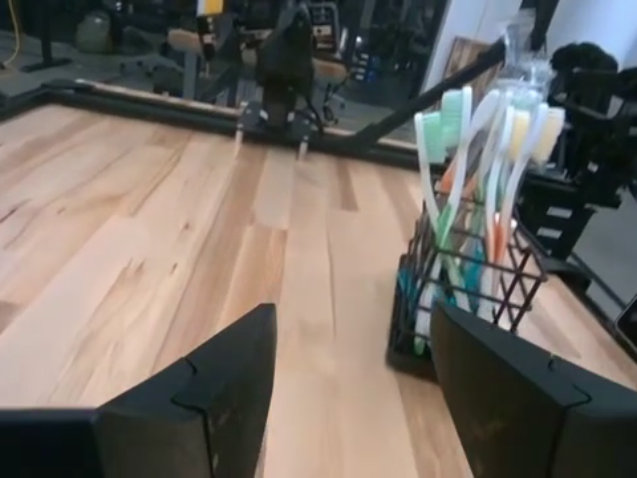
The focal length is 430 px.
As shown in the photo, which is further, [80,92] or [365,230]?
[80,92]

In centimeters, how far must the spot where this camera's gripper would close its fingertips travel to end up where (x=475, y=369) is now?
3.4

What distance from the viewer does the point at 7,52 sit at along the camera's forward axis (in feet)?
12.62

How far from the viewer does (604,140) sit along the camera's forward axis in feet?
2.46

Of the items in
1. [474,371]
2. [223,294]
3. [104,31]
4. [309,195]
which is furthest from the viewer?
[104,31]

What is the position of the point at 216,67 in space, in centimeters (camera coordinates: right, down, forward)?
(-12.3, -20.9, 52.4)

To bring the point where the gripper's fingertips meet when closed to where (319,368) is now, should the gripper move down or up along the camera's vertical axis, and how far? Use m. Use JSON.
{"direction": "down", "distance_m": 0.070}

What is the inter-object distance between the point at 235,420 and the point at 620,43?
4945mm

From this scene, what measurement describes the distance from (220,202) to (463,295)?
1.007 feet

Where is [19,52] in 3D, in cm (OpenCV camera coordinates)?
(-273.5, -170.3, 391.5)

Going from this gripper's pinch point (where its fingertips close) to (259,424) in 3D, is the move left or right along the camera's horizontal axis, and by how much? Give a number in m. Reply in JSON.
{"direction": "left", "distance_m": 0.022}

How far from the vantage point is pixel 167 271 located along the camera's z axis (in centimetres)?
36.3

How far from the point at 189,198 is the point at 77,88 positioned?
1.306ft

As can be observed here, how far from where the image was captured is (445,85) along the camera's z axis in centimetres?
68.5

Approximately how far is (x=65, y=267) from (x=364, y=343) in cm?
24.5

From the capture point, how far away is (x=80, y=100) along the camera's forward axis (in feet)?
2.26

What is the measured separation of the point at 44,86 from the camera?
2.245 feet

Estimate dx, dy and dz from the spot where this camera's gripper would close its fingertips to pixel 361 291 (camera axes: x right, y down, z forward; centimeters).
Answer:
(2.9, 2.8, 28.4)

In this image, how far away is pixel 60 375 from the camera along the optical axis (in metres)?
0.25

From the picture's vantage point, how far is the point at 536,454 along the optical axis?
0.211ft

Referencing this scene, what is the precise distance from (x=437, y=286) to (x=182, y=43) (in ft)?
6.01

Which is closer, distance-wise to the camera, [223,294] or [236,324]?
[236,324]

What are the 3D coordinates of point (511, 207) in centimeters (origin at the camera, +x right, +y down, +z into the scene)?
(12.7, -2.0, 28.2)

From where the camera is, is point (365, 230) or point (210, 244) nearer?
point (210, 244)

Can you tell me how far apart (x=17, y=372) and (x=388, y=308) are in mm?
271

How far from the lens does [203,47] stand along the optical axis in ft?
1.83

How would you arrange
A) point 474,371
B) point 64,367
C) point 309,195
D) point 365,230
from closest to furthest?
point 474,371
point 64,367
point 365,230
point 309,195
